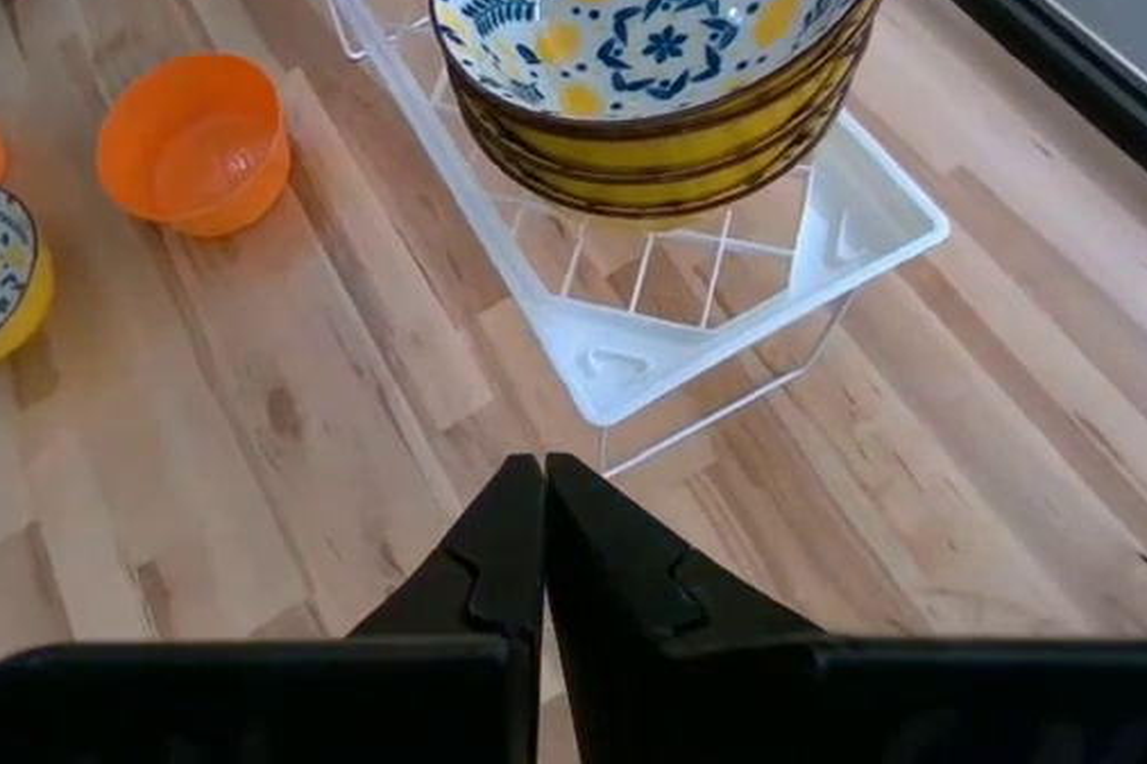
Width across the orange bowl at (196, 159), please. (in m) Around 0.121 metres
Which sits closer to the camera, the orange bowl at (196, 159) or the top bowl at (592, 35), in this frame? The top bowl
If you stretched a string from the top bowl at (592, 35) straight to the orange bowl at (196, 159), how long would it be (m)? Around 0.333 metres
